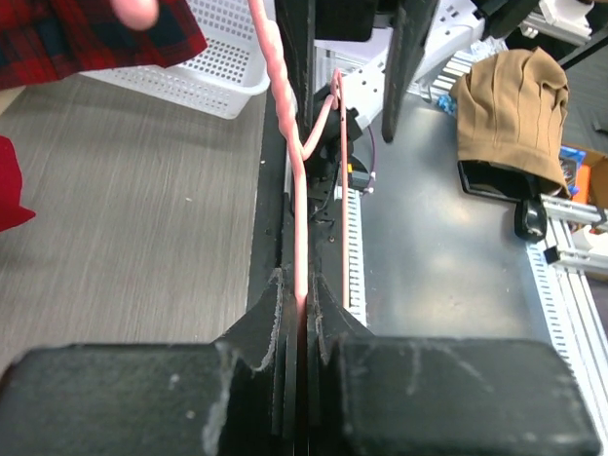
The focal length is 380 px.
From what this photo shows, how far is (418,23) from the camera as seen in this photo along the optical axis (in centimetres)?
19.2

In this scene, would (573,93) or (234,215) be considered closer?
(234,215)

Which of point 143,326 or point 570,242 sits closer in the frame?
point 143,326

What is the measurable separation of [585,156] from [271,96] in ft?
5.02

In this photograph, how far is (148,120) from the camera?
0.59 meters

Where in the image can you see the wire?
[299, 190]

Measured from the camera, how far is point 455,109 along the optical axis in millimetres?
812

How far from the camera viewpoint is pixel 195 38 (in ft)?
1.50

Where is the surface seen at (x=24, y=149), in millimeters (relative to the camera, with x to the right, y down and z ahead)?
(-372, -104, 508)

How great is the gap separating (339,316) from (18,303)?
0.47 metres

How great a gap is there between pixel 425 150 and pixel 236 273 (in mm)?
454

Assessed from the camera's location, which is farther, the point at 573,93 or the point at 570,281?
the point at 573,93

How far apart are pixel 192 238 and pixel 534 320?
1.871 ft

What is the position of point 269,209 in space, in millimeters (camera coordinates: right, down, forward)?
(-53, -29, 588)

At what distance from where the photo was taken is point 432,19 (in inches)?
7.72

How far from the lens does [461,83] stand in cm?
77.7

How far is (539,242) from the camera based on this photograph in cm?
70.2

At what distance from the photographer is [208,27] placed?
27.60 inches
